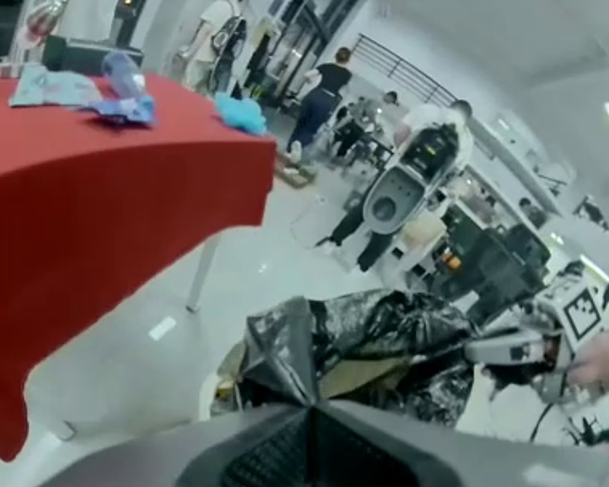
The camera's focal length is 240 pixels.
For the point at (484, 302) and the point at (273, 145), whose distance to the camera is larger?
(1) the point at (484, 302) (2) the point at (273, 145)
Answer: 1
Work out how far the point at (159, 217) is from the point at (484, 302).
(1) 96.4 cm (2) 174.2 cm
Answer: 2
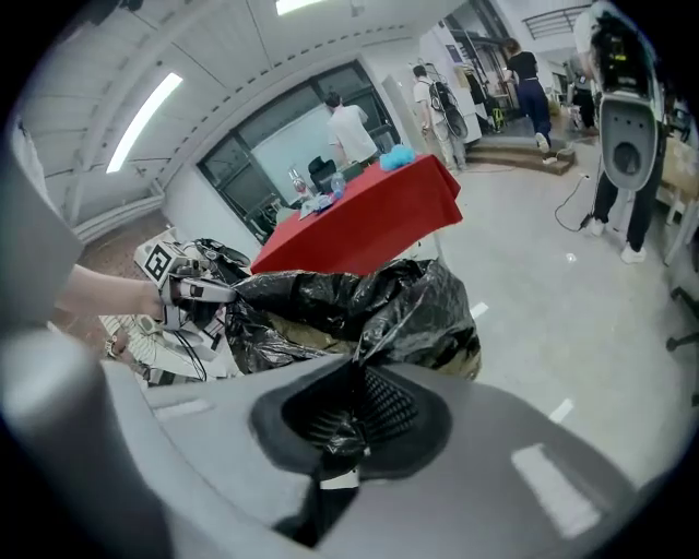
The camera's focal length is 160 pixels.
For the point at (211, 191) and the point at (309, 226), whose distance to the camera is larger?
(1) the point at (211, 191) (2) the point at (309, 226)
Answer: 1
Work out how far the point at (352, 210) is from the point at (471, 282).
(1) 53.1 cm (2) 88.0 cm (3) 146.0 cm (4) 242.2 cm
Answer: 2
